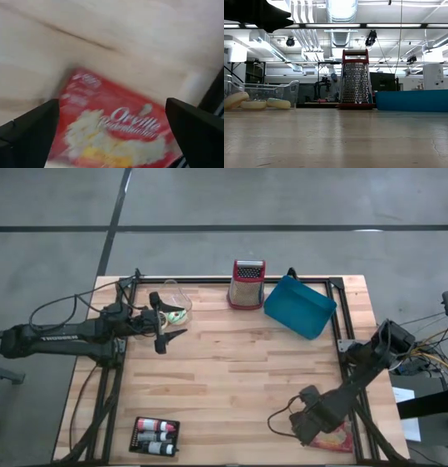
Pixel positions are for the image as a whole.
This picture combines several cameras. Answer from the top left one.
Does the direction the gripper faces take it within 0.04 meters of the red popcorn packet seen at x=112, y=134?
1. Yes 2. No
2
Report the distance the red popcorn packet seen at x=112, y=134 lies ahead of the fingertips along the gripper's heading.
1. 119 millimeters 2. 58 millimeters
2
